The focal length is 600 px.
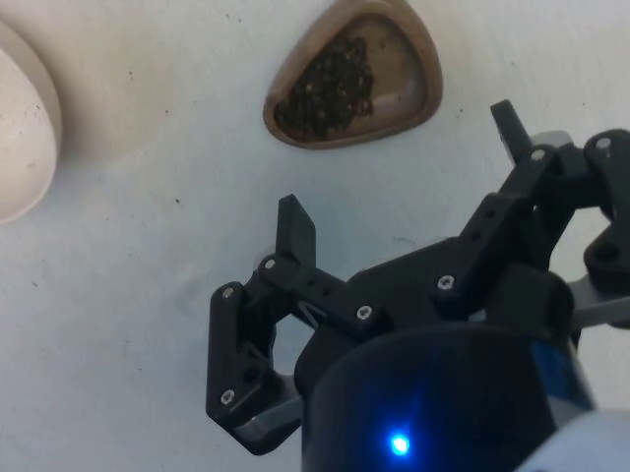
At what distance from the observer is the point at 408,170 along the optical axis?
36.0 centimetres

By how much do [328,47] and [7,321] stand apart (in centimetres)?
30.7

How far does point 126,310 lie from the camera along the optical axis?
1.413ft

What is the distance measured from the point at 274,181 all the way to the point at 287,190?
1.0 centimetres

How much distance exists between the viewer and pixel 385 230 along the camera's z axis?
0.387 metres

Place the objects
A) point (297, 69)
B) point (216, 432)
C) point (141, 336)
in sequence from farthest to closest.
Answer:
point (216, 432)
point (141, 336)
point (297, 69)

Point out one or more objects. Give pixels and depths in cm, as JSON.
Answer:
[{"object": "cup", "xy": [354, 87], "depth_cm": 32.1}, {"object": "bowl", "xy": [25, 138], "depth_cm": 33.8}]

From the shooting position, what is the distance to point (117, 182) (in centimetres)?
36.6

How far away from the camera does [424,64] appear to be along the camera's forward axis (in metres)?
0.295

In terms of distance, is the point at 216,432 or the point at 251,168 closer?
the point at 251,168

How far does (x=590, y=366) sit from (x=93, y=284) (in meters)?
0.373

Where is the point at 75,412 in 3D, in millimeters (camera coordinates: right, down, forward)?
(-201, 138, 502)

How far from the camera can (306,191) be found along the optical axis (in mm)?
369

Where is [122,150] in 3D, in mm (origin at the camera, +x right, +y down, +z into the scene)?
(-114, -56, 353)

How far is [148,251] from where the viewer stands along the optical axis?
0.398m

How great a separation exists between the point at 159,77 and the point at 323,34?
95 millimetres

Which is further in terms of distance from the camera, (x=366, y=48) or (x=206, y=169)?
(x=206, y=169)

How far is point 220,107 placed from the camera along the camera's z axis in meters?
0.336
